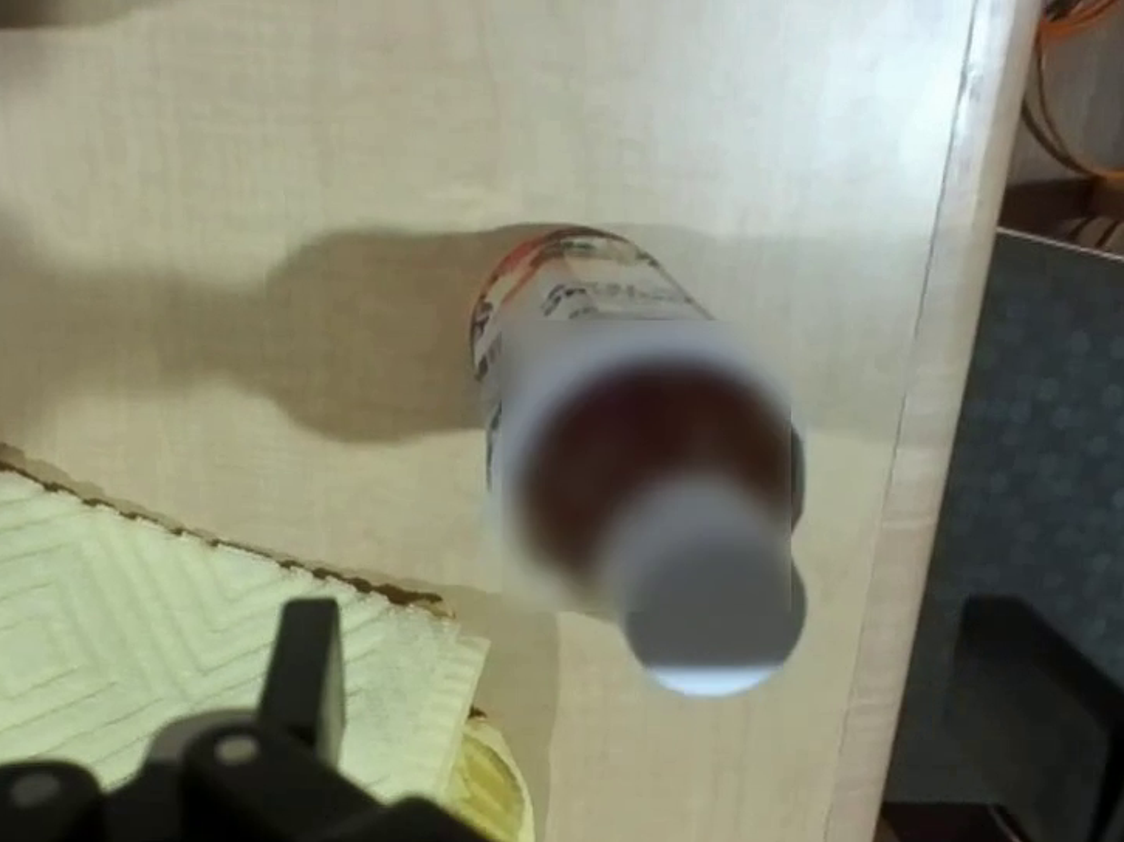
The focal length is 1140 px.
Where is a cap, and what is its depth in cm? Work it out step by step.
Pixel: (702, 585)
Edge pixels: (675, 478), (727, 693)
Size in the image = √((727 - 675)² + (693 - 478)²) = 221 px
True size ≈ 3.8 cm
Distance = focal length · true size / size in the image = 1140 · 3.8 / 221 = 19.6 cm
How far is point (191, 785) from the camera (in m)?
0.110
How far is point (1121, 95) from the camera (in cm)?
110.3
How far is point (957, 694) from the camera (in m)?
0.162
